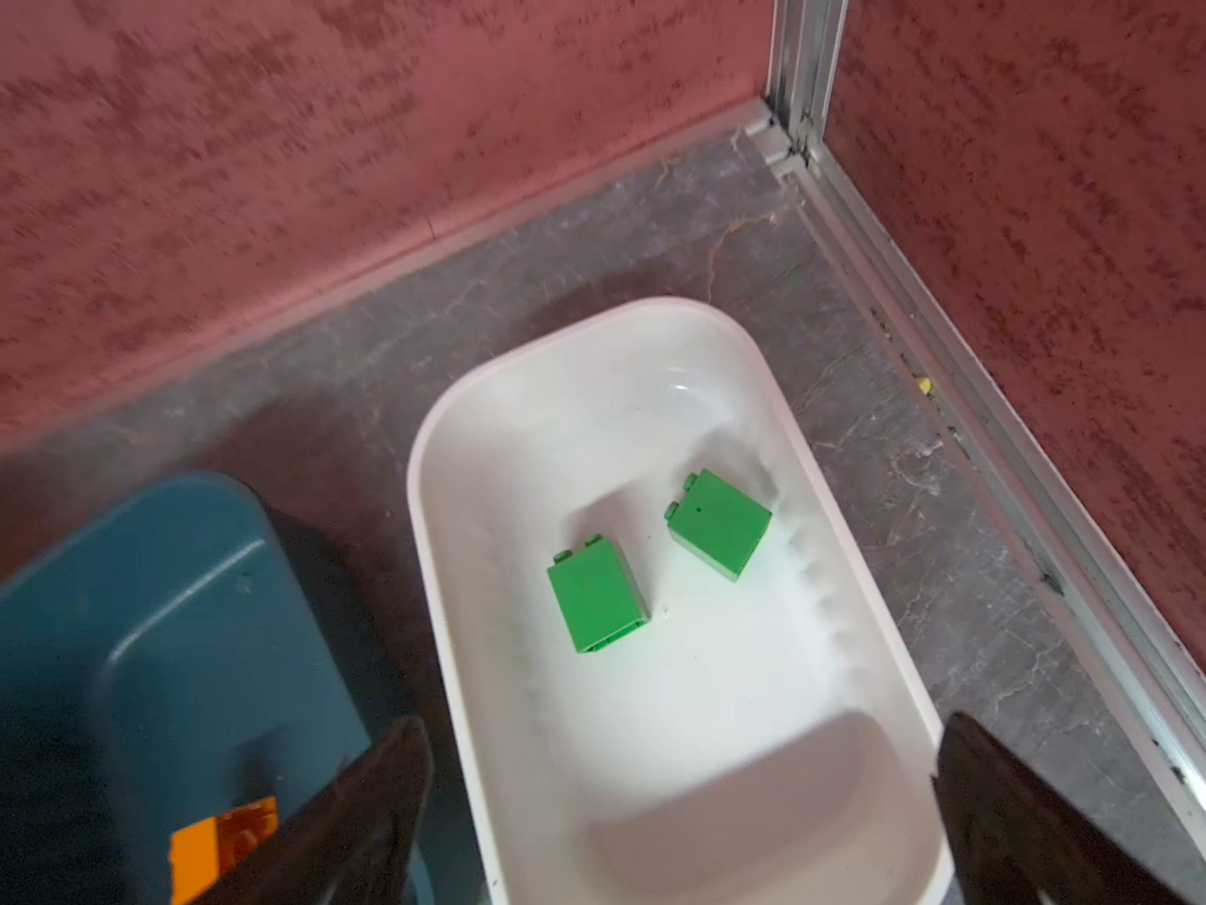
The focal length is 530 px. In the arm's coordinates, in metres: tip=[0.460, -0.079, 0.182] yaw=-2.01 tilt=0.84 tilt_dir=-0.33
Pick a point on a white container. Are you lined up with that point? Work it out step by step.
White container: pixel (696, 771)
Where the gripper would land if it went straight down: (710, 699)
Gap right in the image ≈ -0.007 m
Gap up in the image ≈ -0.028 m
Image right, in the arm's axes = (cos(yaw), sin(yaw)) = (cos(-2.01), sin(-2.01)) = (-0.425, -0.905)
Image up, in the arm's axes = (-sin(yaw), cos(yaw)) = (0.905, -0.425)
Move = gap right × image right + gap up × image up = -0.007 × (-0.425, -0.905) + (-0.028) × (0.905, -0.425) = (-0.022, 0.018) m
Goal = tip + move = (0.460, -0.079) + (-0.022, 0.018) = (0.438, -0.061) m
Distance to move = √((-0.022)² + 0.018²) = 0.028 m
Lined up (within 0.02 m)? 0.028 ≥ 0.02, so no
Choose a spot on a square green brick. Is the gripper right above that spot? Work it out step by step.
Square green brick: pixel (717, 522)
Where the gripper would land if it went straight down: (710, 699)
Gap right in the image ≈ 0.007 m
Gap up in the image ≈ 0.072 m
Image right, in the arm's axes = (cos(yaw), sin(yaw)) = (cos(-2.01), sin(-2.01)) = (-0.425, -0.905)
Image up, in the arm's axes = (-sin(yaw), cos(yaw)) = (0.905, -0.425)
Move = gap right × image right + gap up × image up = 0.007 × (-0.425, -0.905) + 0.072 × (0.905, -0.425) = (0.062, -0.037) m
Goal = tip + move = (0.460, -0.079) + (0.062, -0.037) = (0.522, -0.116) m
Distance to move = √(0.062² + (-0.037)²) = 0.072 m
Lined up (within 0.02 m)? 0.072 ≥ 0.02, so no
